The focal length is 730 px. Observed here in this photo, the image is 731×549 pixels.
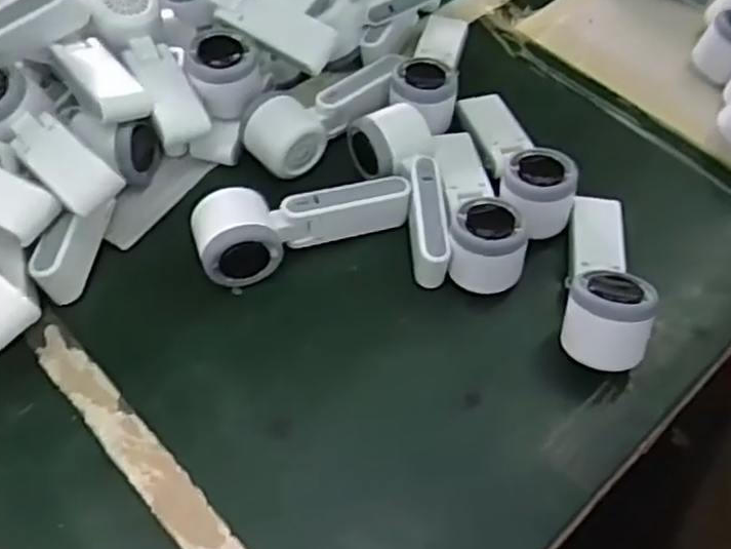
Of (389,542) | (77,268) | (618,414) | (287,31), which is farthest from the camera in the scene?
(287,31)

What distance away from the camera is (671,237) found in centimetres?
61.9

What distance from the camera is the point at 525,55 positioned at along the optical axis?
73.9cm

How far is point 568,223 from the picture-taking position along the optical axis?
23.10 inches

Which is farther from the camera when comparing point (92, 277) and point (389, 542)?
point (92, 277)

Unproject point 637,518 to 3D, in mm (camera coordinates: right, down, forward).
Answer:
(339, 304, 903)

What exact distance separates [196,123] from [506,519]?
37.6cm

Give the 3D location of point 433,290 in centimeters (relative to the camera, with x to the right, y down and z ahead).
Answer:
(5.2, 1.3, 56.4)

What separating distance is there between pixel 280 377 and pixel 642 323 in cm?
24.8

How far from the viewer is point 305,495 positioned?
46.8cm

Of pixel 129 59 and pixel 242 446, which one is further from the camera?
pixel 129 59

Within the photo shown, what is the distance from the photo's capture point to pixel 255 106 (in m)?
0.61

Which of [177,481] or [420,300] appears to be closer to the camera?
[177,481]

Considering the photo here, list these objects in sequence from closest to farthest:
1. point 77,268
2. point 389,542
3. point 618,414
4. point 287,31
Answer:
1. point 389,542
2. point 618,414
3. point 77,268
4. point 287,31

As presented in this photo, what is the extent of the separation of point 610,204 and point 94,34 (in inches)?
17.75

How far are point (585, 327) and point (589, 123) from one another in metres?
0.28

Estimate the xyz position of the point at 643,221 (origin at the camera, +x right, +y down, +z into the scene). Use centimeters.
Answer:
(25.0, -4.8, 64.5)

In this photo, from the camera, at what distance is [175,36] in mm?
653

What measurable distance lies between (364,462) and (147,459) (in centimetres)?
14.0

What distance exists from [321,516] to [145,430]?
132 millimetres

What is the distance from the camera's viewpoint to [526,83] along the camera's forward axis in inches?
28.77

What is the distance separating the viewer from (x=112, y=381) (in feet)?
1.69

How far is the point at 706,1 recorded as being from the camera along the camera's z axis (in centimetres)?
75.2
